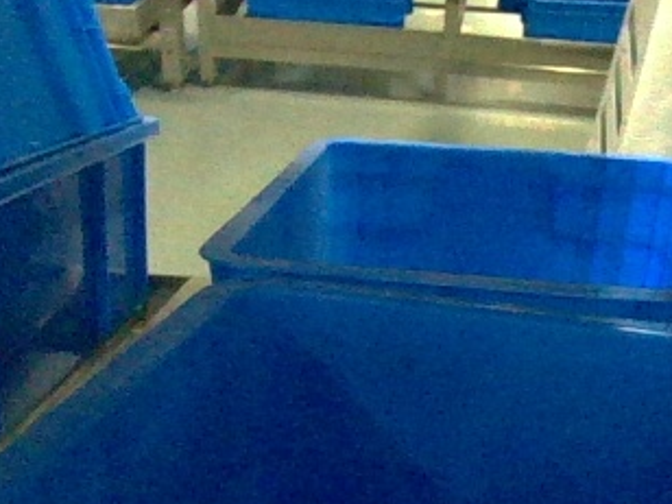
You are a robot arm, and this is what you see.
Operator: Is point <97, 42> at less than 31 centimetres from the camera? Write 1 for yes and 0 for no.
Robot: 0
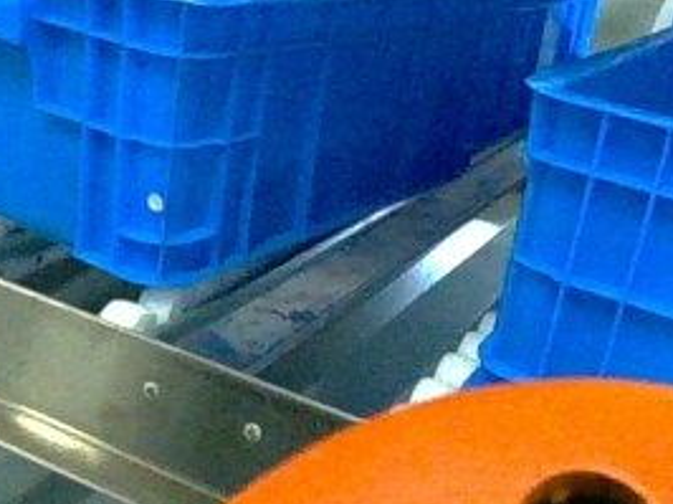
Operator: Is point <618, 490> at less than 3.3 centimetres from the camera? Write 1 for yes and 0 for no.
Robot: 0
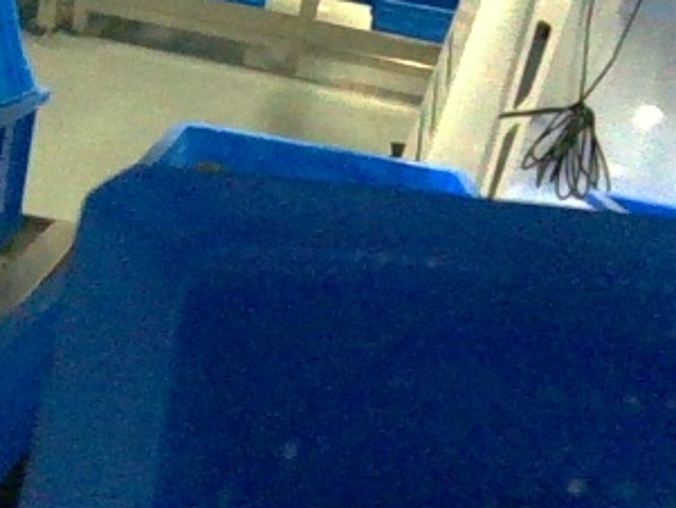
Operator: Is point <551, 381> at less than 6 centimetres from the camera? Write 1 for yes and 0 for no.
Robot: 0
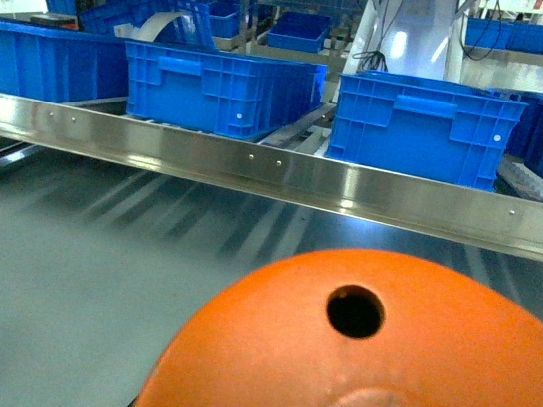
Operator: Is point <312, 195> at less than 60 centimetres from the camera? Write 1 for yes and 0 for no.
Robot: 0
